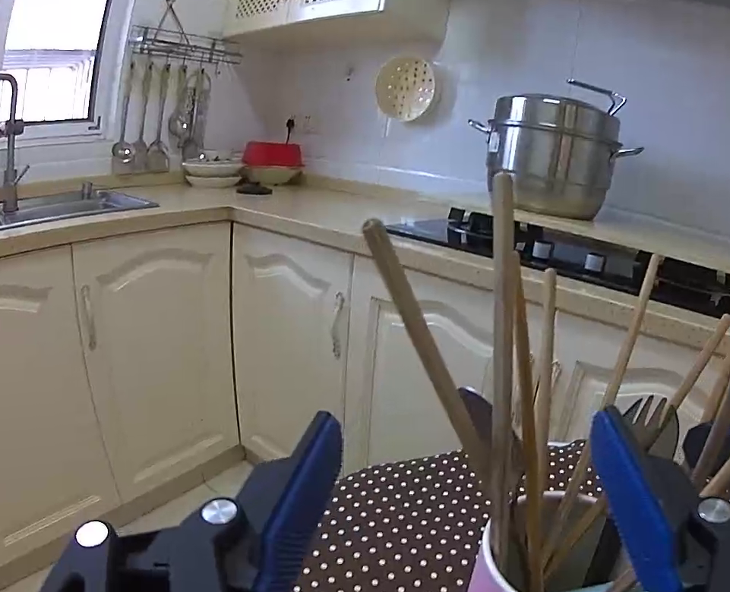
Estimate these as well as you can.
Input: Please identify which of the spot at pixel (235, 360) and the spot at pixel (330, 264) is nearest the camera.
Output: the spot at pixel (330, 264)
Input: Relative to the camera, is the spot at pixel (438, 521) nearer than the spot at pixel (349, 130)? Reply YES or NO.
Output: YES
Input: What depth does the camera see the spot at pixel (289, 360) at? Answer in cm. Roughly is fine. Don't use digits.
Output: one hundred eight centimetres
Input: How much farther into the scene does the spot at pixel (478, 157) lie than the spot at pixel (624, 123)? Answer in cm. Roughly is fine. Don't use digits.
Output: twenty-eight centimetres
